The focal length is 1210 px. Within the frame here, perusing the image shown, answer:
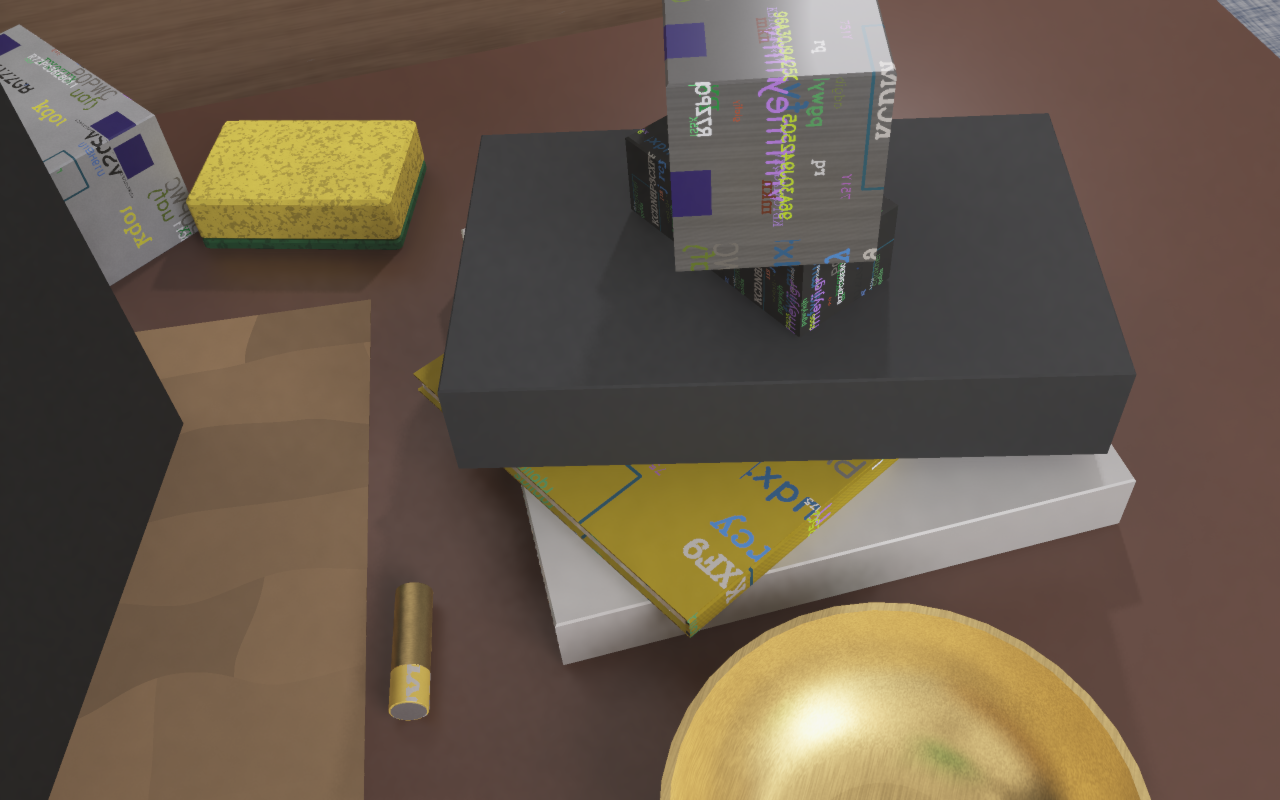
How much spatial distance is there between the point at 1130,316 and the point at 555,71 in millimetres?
345

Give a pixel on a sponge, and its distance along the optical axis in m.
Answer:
(309, 185), 0.594 m

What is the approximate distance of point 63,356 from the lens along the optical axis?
440 millimetres

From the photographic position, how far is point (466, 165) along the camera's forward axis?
64.7 cm

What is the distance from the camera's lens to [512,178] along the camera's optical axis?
50.3 cm

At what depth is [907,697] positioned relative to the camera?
41.4 centimetres

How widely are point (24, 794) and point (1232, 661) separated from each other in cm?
42.2

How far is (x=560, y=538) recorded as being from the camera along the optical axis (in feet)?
1.479

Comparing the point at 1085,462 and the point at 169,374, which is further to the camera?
the point at 169,374

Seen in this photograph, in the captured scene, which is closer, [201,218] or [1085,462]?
[1085,462]

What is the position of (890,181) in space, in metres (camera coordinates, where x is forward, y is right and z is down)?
(0.487, 0.100, -0.088)

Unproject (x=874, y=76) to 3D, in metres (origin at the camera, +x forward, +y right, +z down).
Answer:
(0.349, 0.067, -0.093)

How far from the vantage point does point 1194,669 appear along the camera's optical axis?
432 mm

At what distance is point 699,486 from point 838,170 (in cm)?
13.3

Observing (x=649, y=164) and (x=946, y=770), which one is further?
(x=649, y=164)

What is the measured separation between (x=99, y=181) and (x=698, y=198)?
33.1cm

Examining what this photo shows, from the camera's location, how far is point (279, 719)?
440 mm

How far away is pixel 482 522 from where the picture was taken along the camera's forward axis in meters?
0.493
